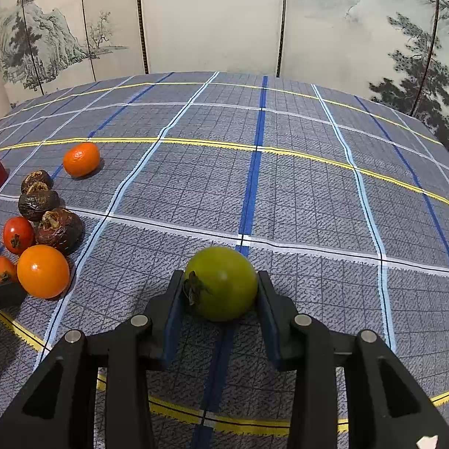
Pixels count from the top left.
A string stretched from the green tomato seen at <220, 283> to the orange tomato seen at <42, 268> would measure 11 centimeters.
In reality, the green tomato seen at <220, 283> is 3 centimeters wide.
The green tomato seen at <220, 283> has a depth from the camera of 9 centimeters.
